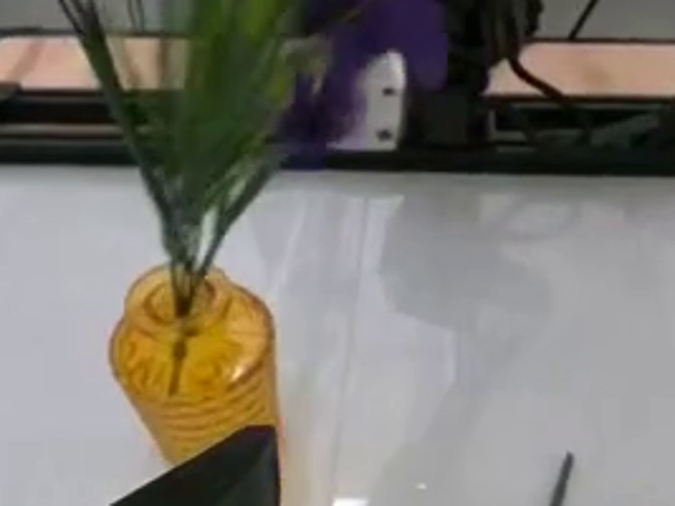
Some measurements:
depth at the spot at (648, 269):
48.3 cm
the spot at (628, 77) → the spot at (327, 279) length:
31.3 cm
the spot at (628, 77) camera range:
63.8 cm
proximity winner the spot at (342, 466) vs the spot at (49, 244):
The spot at (342, 466)
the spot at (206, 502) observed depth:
8.1 cm
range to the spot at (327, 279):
49.8 cm
